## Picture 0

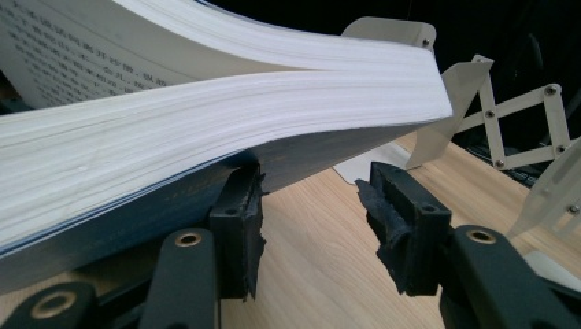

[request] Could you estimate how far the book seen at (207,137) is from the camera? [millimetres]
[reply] 100 mm.
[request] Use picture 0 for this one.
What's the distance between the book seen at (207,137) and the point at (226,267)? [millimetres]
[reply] 46 mm.
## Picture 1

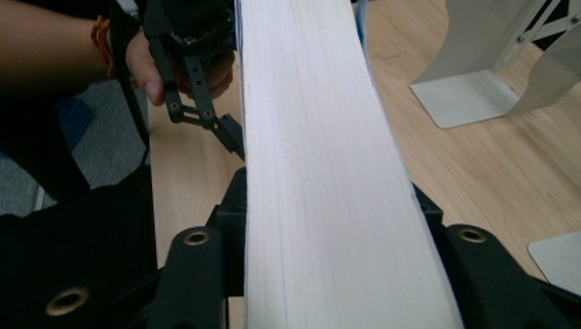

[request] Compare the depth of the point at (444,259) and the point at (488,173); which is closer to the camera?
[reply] The point at (444,259).
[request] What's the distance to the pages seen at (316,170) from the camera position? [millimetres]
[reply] 76 mm.
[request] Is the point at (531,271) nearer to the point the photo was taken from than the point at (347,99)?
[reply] No.
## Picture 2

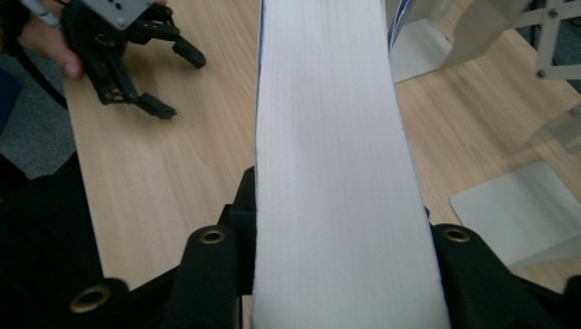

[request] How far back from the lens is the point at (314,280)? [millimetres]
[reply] 63 mm.
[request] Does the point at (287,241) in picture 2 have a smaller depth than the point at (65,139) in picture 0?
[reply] Yes.
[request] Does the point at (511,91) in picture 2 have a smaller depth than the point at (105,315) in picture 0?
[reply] No.
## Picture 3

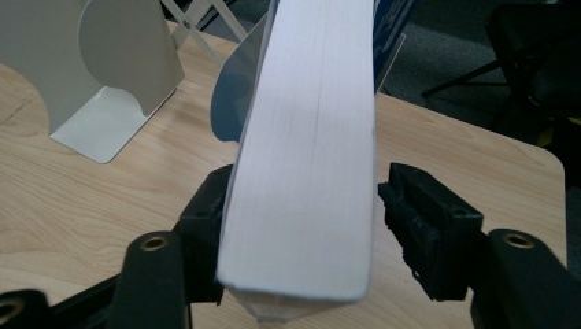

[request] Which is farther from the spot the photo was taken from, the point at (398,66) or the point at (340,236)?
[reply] The point at (398,66).
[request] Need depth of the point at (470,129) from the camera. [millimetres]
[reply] 380 mm.
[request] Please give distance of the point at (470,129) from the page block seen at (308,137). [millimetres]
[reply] 378 mm.
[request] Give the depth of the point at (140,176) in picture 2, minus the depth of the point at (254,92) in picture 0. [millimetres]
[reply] 212 mm.
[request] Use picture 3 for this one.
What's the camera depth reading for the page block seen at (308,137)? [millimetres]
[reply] 80 mm.
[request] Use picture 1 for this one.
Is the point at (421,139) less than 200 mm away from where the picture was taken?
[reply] No.
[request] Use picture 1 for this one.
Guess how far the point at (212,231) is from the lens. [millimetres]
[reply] 74 mm.
